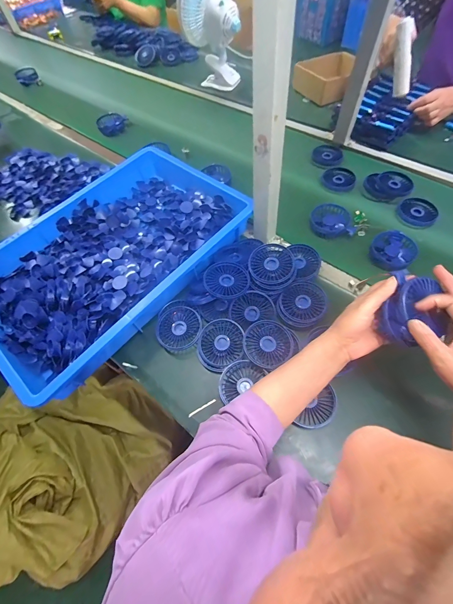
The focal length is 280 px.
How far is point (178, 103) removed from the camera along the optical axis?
1.094m

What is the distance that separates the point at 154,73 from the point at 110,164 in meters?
0.612

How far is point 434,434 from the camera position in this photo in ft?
1.425

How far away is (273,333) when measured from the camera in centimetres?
50.8

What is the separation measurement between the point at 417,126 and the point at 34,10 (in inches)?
76.42

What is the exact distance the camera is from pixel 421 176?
705mm

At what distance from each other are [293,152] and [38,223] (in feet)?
2.223

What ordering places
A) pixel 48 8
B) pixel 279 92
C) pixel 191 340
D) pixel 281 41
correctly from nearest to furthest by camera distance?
pixel 281 41
pixel 279 92
pixel 191 340
pixel 48 8

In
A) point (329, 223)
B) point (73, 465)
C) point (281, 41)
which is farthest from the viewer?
point (73, 465)

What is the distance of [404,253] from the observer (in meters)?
0.586

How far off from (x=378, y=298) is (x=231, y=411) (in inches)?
9.91

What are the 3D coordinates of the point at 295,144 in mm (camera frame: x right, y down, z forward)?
(196, -449, 791)

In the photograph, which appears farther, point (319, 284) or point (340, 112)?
point (340, 112)

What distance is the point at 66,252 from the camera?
0.621 metres

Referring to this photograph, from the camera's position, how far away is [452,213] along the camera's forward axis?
0.632m

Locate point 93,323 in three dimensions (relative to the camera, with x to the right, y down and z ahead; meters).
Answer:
(-0.245, 0.040, 0.513)

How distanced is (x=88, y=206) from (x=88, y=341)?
1.185 feet

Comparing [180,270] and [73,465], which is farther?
[73,465]

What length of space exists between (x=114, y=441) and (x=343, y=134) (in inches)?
47.40

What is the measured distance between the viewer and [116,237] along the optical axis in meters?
0.648

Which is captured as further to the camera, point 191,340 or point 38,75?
point 38,75

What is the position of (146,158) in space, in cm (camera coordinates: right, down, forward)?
(-20.7, -37.2, 72.0)

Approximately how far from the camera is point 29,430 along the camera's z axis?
0.925 metres
